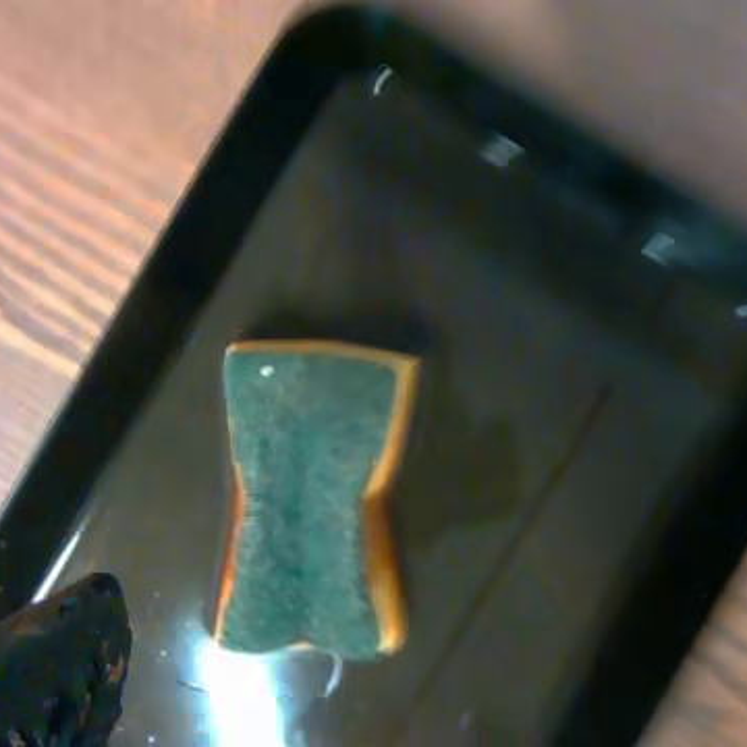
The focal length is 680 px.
**Looking at the gripper, is the small rectangular tray at (650, 416) off to its left or its right?**
Looks like right.

**How far is the sponge at (314, 499) from the end effector fingertips?**
It measures 104 mm.

**Let me know the depth of the small rectangular tray at (650, 416).**
226 mm, roughly.

